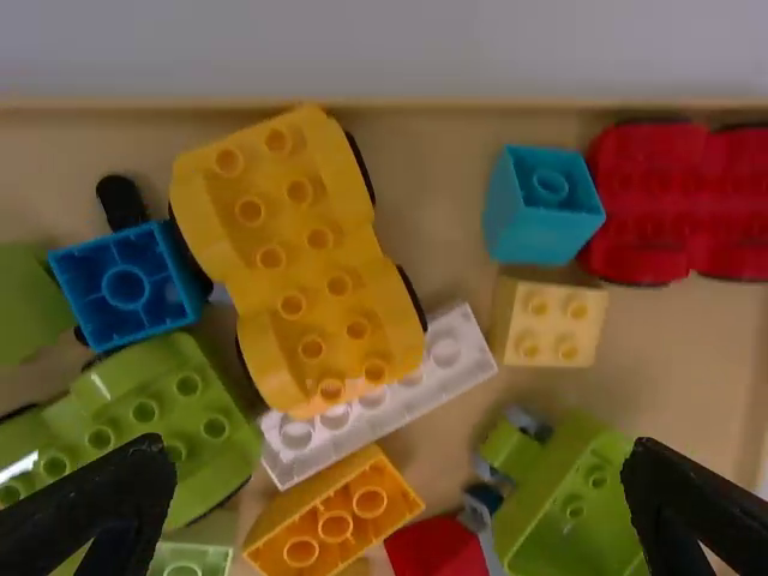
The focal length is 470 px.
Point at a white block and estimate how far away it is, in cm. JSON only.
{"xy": [462, 347], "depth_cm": 18.2}
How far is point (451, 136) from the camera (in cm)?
17.8
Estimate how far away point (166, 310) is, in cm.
14.6
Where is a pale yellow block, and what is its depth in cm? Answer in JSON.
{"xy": [550, 322], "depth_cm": 18.2}
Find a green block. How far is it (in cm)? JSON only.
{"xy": [576, 498], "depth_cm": 20.1}
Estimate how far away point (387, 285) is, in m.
0.15
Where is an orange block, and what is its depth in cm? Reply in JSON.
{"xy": [333, 514], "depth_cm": 17.8}
